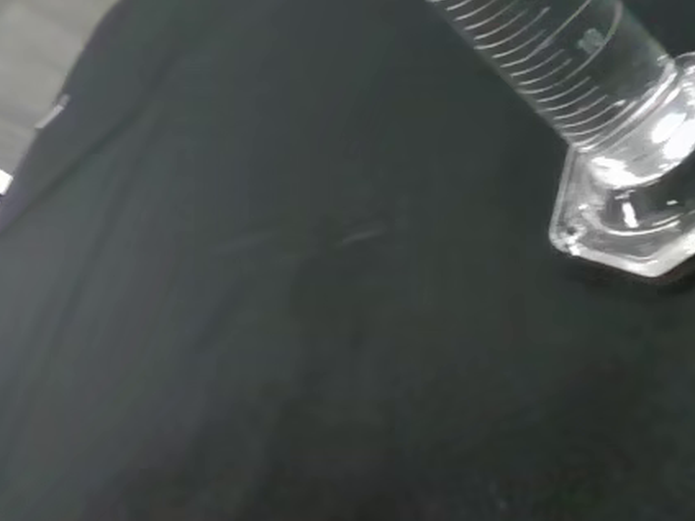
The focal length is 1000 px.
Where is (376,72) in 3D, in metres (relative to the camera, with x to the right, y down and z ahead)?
(0.011, -0.073, 0.389)

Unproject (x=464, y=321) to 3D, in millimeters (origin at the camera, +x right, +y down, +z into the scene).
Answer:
(29, 15, 254)

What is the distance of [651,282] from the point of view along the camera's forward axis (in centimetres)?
21.6

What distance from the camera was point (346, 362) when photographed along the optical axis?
28.3 cm

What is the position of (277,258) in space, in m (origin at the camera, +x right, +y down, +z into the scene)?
(-0.025, -0.001, 0.356)

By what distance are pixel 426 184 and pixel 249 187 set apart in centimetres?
12.5

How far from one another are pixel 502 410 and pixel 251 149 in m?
0.243

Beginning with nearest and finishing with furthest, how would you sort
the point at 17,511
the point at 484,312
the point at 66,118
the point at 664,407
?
the point at 664,407, the point at 484,312, the point at 17,511, the point at 66,118

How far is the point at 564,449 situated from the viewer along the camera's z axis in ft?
0.676

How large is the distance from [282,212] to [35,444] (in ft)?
0.500

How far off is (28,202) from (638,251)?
0.584m

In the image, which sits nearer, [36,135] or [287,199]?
[287,199]

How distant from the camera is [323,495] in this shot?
25.5cm

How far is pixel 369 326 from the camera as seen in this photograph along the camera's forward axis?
0.935ft

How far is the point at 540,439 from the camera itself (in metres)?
0.212

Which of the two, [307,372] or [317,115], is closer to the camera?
[307,372]

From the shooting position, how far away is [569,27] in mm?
198

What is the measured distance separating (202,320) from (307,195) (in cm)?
6.1

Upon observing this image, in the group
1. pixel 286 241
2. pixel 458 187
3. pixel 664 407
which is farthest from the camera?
pixel 286 241

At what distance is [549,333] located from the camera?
9.03 inches

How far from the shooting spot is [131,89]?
0.687m

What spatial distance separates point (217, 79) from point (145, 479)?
0.277 m

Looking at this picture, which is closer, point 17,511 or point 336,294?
point 336,294
